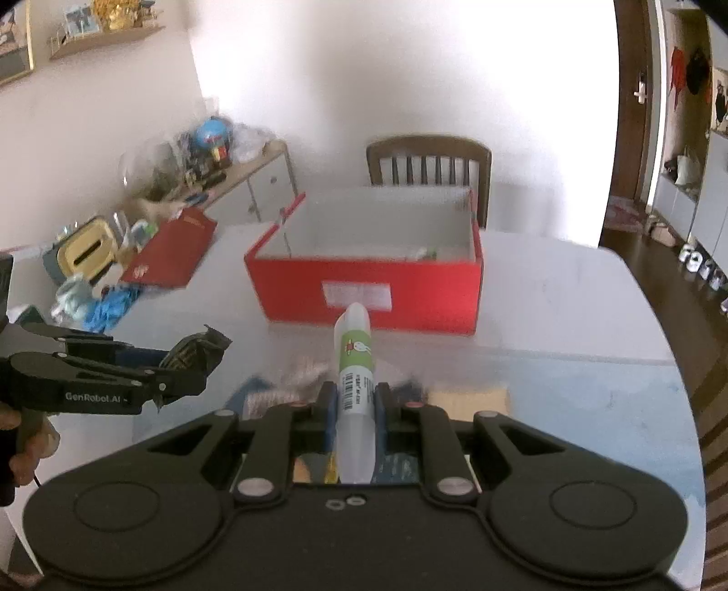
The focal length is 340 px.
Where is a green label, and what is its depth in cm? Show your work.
Pixel: (355, 341)
Opposite edges: (341, 350), (371, 350)
Span in the image = 371 − 341 = 30 px
Real span ≈ 1.3 cm
Distance = focal length × real span ÷ span in the image = 340 × 1.3 ÷ 30 = 14.7 cm
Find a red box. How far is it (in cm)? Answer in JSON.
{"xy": [352, 245], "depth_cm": 58.2}
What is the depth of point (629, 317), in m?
0.359
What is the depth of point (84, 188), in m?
0.705
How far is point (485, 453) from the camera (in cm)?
7.5
